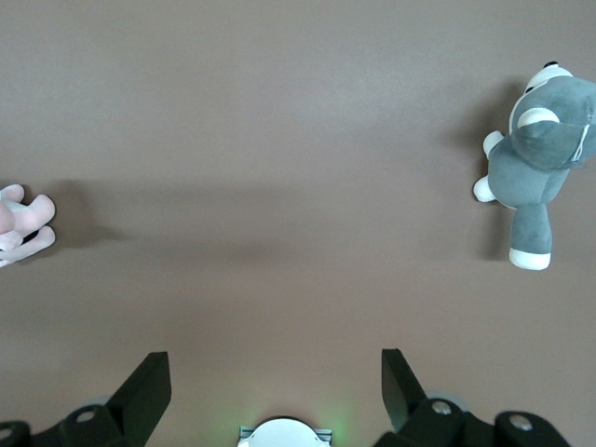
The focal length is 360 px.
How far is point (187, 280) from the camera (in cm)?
63.6
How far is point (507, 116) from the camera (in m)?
0.556
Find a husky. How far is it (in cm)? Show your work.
Pixel: (536, 159)
Edge pixels: (483, 142), (566, 177)
Apparent size = sqrt((566 - 483)**2 + (177 - 142)**2) = 90 px
Actual size ~ 12.2 cm
Distance from the camera = focal length * actual size / apparent size = 360 * 12.2 / 90 = 48.8 cm
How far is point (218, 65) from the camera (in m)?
0.551
